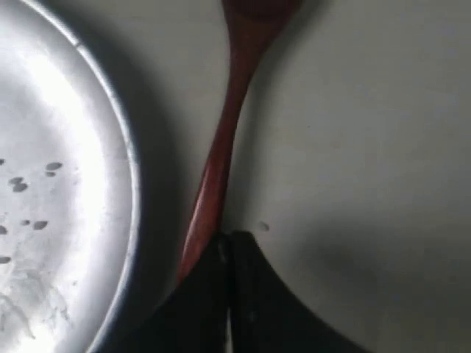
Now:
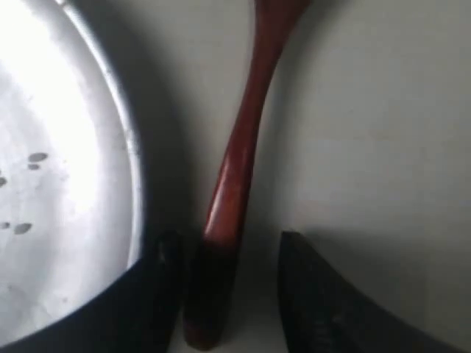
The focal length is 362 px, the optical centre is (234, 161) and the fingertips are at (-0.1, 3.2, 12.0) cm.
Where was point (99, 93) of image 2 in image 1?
[104, 113]
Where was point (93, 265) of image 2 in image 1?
[97, 253]
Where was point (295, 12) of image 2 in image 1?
[262, 45]
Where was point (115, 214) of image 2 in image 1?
[117, 210]
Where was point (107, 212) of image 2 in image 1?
[110, 210]
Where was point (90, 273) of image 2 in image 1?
[96, 261]
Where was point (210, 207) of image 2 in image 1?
[195, 203]
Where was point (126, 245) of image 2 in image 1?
[126, 236]
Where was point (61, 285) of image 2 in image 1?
[71, 271]
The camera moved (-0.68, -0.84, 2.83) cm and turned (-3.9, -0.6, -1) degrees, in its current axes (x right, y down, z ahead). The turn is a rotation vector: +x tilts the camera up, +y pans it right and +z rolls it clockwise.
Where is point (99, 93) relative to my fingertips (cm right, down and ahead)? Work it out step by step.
Match in image 1: (104, 113)
Lens distortion: small
With the camera's turn undone = (104, 113) rotated by (3.9, 0.6, 1) degrees = (108, 86)
Shift in x = 108 − 99 = 9 px, too small to triangulate
Depth ≈ 11.7 cm
Right of the camera = (x − centre x) × depth / focal length = (99 − 234) × 11.7 / 362 = -4.4 cm
Down from the camera = (y − centre y) × depth / focal length = (93 − 161) × 11.7 / 362 = -2.2 cm
Offset = (right, down, depth) − fingertips = (-4.4, -2.2, 11.7) − (-0.1, 3.2, 12.0) = (-4.3, -5.4, -0.3) cm
Would closing now pinch that exact spot? no
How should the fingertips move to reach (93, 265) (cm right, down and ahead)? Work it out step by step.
Match in image 1: (97, 253)
Lens distortion: small
With the camera's turn undone = (97, 253) rotated by (3.9, 0.6, 1) degrees = (102, 225)
Shift in y = 225 − 265 = -40 px
Pixels from centre = 225 − 161 = 64 px
Depth = (focal length × move down − pixels from centre × move ahead) / shift = (362 × (-0.84) − 64 × 2.83) / (-40) = (-304.08 − 181.12) / (-40) = -485.2 / (-40) = 12.1 cm
Right of the camera = (x − centre x) × depth / focal length = (93 − 234) × 12.1 / 362 = -4.7 cm
Down from the camera = (y − centre y) × depth / focal length = (265 − 161) × 12.1 / 362 = 3.5 cm
Offset = (right, down, depth) − fingertips = (-4.7, 3.5, 12.1) − (-0.1, 3.2, 12.0) = (-4.6, 0.3, 0.1) cm
Would closing now pinch that exact spot? maybe
